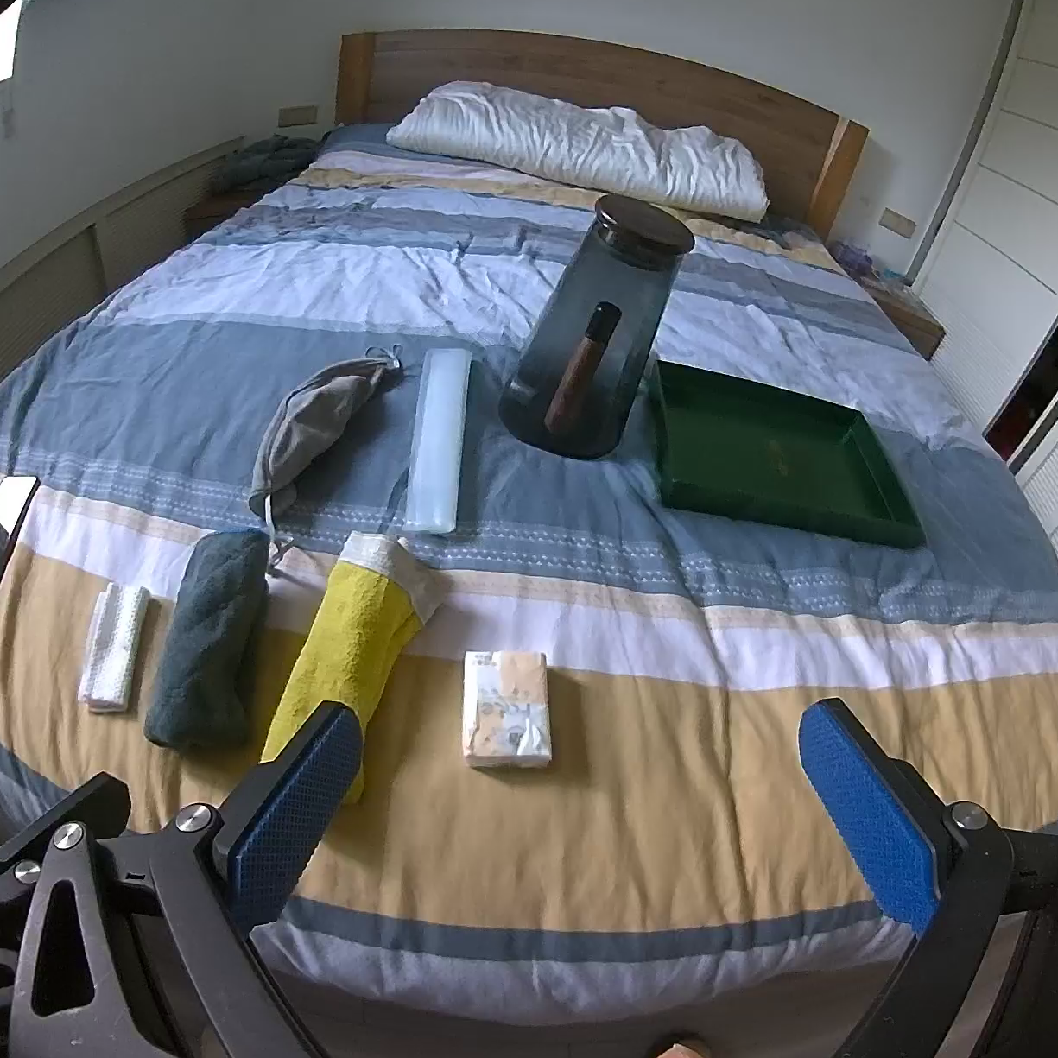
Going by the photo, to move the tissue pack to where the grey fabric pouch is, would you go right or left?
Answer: Left
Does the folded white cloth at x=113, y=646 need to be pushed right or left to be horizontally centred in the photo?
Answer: Right
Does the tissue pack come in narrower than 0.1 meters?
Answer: Yes
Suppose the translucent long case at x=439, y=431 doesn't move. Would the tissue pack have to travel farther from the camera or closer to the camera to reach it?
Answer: Farther
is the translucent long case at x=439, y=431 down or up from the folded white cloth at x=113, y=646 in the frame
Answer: Up
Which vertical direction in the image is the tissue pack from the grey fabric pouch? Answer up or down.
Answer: Down
